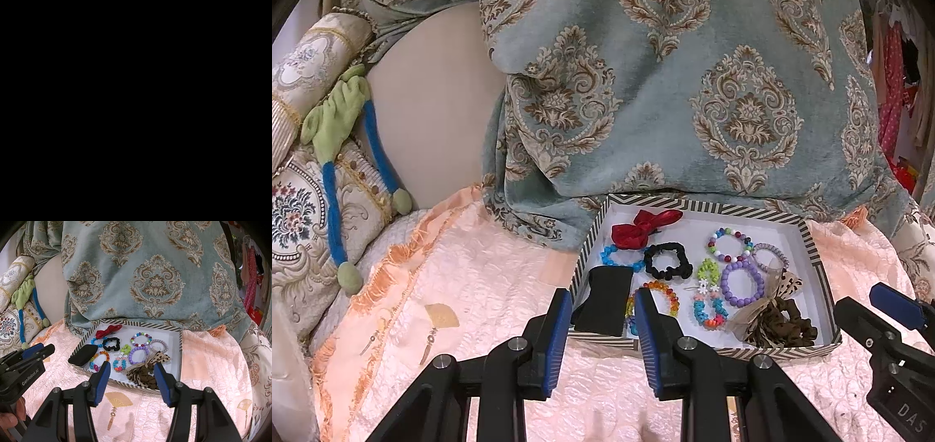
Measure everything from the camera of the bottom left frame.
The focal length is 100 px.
From the look of it, the red bow located at (107, 331) is 37.8 centimeters from the camera.
The direct distance between the leopard-print bow located at (146, 372) and the black pouch located at (84, 354) works out to 19.3 centimeters.
As the crow flies, the spot at pixel (193, 377) to the peach quilt located at (212, 356) is 11.5 centimeters.
